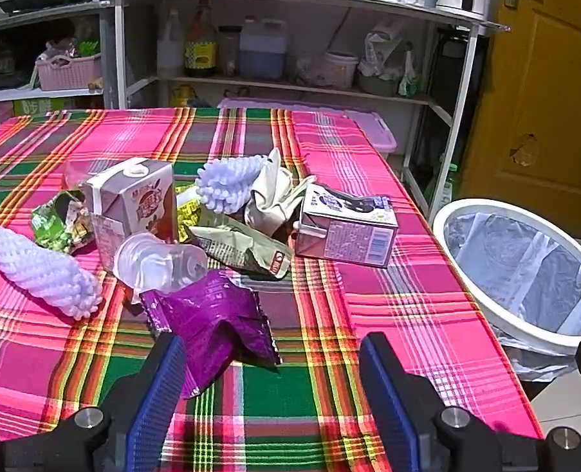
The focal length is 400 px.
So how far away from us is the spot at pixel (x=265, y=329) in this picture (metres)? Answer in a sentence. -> In this image, the depth of the spot at pixel (x=265, y=329) is roughly 0.203 m.
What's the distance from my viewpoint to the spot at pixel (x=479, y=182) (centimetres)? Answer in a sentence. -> Along the camera's viewing axis, the spot at pixel (x=479, y=182) is 128.7 cm out.
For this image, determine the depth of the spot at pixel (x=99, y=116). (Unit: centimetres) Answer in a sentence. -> The range from the camera to the spot at pixel (x=99, y=116) is 54.6 cm.
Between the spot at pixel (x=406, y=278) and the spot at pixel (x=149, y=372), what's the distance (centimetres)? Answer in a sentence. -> A straight line from the spot at pixel (x=406, y=278) to the spot at pixel (x=149, y=372) would be 23.1 cm long.
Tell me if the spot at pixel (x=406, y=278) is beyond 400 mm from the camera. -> No
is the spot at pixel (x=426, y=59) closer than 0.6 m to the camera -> No
